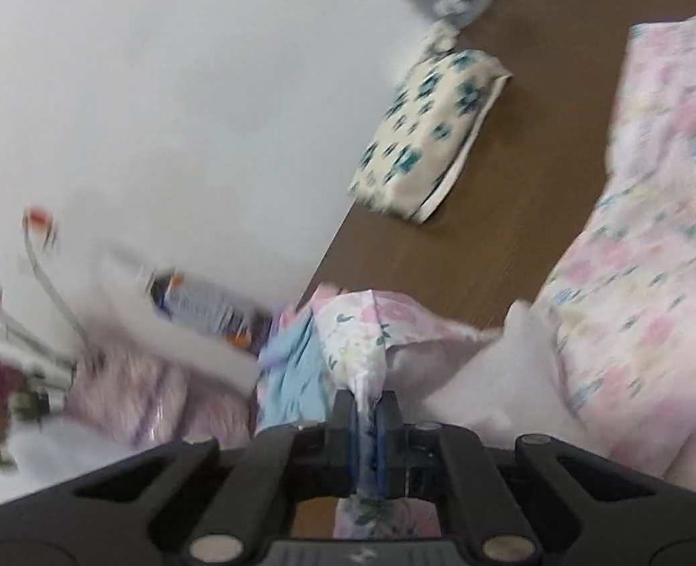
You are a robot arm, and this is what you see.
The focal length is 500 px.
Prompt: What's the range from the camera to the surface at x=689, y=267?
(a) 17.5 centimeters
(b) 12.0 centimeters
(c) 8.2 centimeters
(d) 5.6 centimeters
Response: a

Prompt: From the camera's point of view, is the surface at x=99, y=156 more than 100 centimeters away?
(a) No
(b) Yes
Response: a

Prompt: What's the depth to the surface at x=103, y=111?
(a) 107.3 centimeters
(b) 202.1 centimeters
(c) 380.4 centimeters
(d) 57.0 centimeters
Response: d

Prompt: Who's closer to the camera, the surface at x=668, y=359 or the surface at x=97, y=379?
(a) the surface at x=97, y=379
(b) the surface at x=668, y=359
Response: b

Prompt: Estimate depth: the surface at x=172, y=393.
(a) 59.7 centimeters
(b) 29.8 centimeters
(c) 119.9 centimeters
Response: a

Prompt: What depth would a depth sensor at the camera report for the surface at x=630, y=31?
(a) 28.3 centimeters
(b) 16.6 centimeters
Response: a

